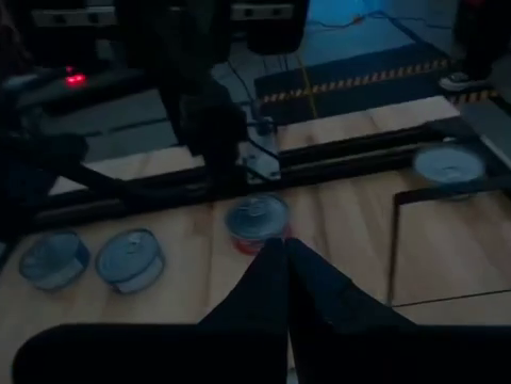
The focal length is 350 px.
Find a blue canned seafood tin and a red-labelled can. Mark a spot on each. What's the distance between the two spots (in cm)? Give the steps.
Blue canned seafood tin: at (53, 261), depth ~ 46.9 cm
Red-labelled can: at (258, 219), depth ~ 45.1 cm
Difference in the image plane ~ 28.6 cm
Depth difference = 46.9 - 45.1 = 1.8 cm
Total distance = sqrt(difference in the image plane**2 + depth difference**2) = sqrt(28.6**2 + 1.8**2) = 28.7 cm
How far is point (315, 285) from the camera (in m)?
0.073
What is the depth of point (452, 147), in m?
0.492
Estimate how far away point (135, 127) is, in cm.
278.7
